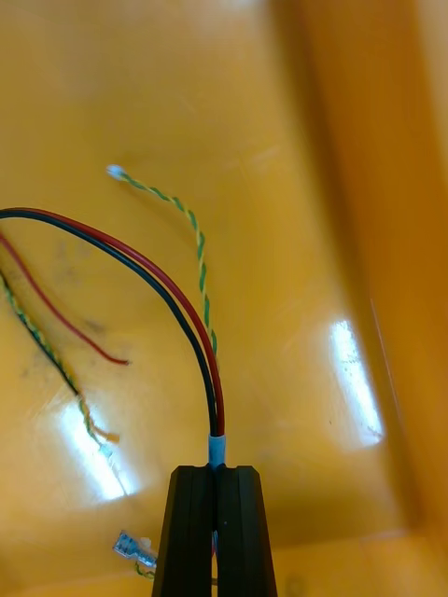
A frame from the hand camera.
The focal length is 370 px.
If you stretched a string from point 353,261 straight to point 288,254, how long would it be (inches)? Leave out the unit.
Answer:
0.9
How far apart are point 166,333 and point 316,433 in real space, point to point (inches)? Leave out the unit.
Answer:
3.1
quick check: point 103,548 or point 316,433 closer to cam?
Answer:
point 316,433
